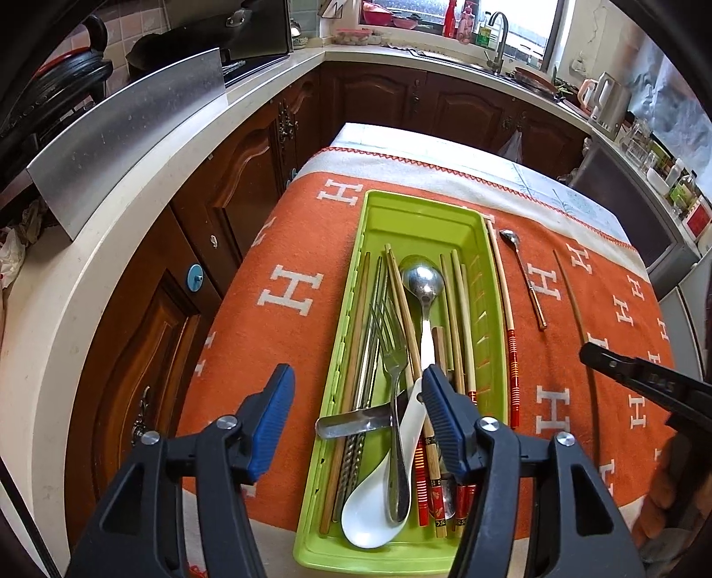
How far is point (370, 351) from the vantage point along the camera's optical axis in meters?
0.208

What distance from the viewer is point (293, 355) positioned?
0.682 feet

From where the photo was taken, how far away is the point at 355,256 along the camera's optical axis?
20.3cm

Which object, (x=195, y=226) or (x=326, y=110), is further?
(x=326, y=110)

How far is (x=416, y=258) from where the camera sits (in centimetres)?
25.3

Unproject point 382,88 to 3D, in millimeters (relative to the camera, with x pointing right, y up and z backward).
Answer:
(95, 740, -734)

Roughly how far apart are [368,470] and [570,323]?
0.263 m

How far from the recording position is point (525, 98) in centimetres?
64.0

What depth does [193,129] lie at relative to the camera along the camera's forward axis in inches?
9.17

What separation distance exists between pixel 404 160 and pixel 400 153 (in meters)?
0.034

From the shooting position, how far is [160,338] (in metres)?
0.261

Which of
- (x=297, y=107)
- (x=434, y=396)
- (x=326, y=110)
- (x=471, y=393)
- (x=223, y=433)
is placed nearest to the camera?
(x=223, y=433)

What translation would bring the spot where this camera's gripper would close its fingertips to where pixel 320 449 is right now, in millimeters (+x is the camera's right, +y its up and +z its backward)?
(-19, -48, -7)

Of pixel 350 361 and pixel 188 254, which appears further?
pixel 188 254

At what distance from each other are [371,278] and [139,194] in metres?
0.228

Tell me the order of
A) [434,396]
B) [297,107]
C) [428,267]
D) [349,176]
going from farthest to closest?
[297,107]
[349,176]
[428,267]
[434,396]

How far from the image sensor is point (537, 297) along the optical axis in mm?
253

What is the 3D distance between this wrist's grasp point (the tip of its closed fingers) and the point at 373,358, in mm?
77

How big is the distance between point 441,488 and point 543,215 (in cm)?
39.5

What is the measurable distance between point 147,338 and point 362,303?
0.793 feet

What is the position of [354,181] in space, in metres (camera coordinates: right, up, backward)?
(0.000, 0.155, -0.329)

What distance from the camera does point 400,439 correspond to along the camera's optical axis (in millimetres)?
162

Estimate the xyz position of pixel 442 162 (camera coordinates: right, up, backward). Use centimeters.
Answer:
(14.3, 22.6, -38.7)

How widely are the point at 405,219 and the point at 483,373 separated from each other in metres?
0.167

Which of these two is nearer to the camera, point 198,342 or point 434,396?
point 434,396

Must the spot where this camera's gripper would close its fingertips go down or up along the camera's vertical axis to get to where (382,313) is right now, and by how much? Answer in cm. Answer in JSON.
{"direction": "up", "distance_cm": 2.5}

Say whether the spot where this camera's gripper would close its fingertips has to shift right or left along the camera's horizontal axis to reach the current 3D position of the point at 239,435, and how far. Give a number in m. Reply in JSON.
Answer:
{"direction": "left", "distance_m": 0.036}
